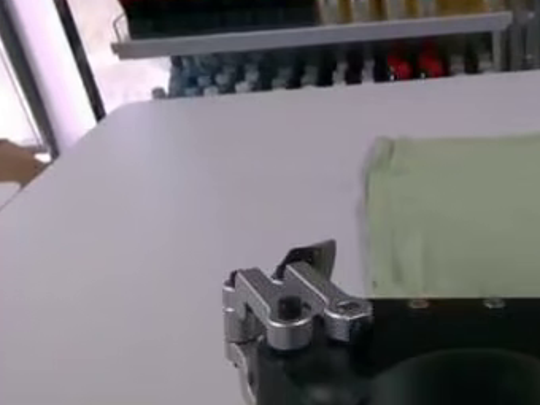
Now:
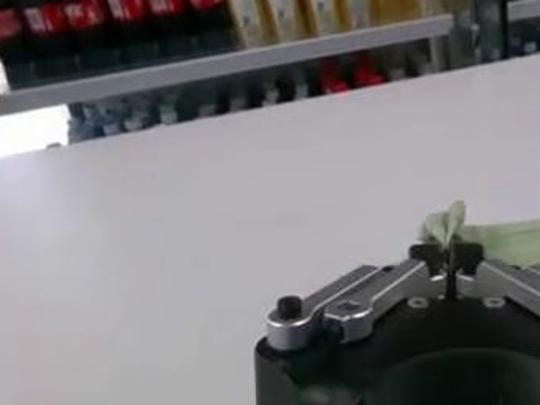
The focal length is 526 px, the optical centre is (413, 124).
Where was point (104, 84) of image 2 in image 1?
[203, 43]
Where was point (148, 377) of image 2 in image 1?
[228, 268]
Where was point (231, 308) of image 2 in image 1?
[285, 234]
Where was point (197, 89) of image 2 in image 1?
[278, 53]
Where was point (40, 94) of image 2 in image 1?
[153, 45]
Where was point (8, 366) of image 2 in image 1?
[143, 247]
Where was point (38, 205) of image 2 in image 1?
[158, 143]
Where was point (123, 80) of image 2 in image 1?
[218, 41]
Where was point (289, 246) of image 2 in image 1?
[331, 199]
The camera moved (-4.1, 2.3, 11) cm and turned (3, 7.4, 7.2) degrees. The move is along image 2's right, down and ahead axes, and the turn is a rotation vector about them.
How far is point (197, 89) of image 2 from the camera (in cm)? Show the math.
Same point in image 1: (278, 53)
Lens distortion: small
With the camera's turn undone = (278, 53) rotated by (-3, -7.4, -7.2) degrees = (197, 101)
Disparity in y = 101 - 89 = 12 px
Pixels from centre = 101 - 124 = -23 px
Depth = (focal length × move down - pixels from centre × move ahead) / disparity = (526 × 2.3 - (-23) × 11) / 12 = (1209.8 - (-253)) / 12 = 1462.8 / 12 = 121.9 cm
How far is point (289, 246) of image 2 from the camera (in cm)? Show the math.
Same point in image 1: (331, 199)
Lens distortion: small
With the camera's turn undone = (331, 199) rotated by (-3, -7.4, -7.2) degrees = (271, 244)
Disparity in x = 271 - 289 = -18 px
Pixels from centre = 271 - 413 = -142 px
Depth = (focal length × move right - pixels from centre × move ahead) / disparity = (526 × (-4.1) - (-142) × 11) / (-18) = (-2156.6 - (-1562)) / (-18) = -594.6 / (-18) = 33.0 cm
